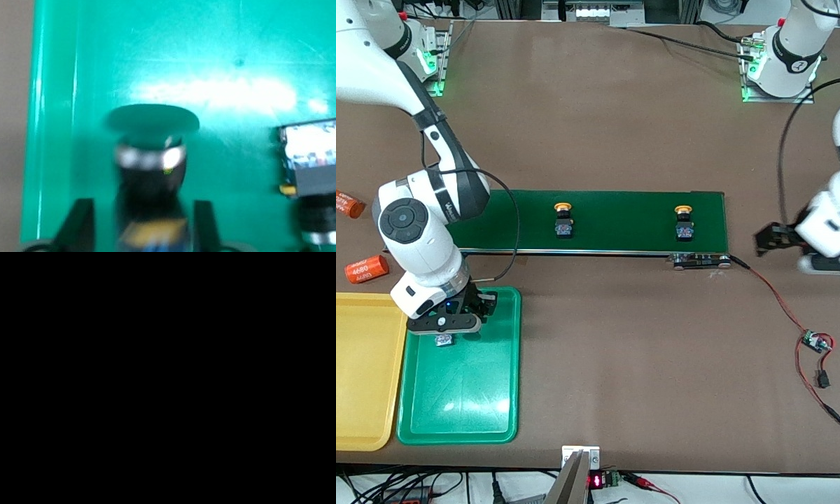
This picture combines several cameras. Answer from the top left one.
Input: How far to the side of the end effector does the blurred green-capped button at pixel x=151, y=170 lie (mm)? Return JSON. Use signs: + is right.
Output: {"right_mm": 3}
